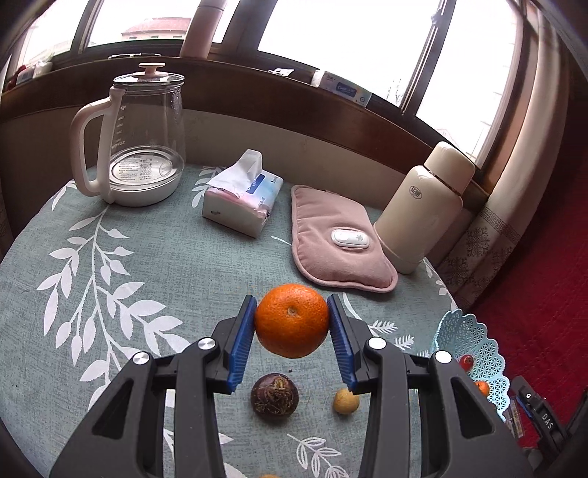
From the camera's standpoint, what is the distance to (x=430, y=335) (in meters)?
0.290

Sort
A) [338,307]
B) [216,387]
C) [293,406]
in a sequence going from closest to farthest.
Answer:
[216,387] → [338,307] → [293,406]

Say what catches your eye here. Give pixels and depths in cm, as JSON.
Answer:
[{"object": "orange", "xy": [292, 320], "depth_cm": 10.0}, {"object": "worktop", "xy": [147, 265], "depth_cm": 21.6}]

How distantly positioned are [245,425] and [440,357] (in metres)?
0.166

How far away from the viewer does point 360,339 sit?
0.082 metres

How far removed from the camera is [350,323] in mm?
93

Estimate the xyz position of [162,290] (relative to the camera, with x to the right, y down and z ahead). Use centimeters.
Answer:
(-13.5, 5.0, 20.6)

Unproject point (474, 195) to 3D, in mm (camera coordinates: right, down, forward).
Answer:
(735, -189, 675)

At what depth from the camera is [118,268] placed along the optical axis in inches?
7.74

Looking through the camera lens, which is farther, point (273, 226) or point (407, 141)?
point (407, 141)

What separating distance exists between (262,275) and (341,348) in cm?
19.2

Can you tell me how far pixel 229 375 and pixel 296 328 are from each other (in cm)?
4.2

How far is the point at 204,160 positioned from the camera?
464 mm

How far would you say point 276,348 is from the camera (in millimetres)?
102

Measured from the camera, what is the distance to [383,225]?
398mm

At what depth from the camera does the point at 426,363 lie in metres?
0.068

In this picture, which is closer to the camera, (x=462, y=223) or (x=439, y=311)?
(x=439, y=311)

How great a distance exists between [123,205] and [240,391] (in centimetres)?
30.0
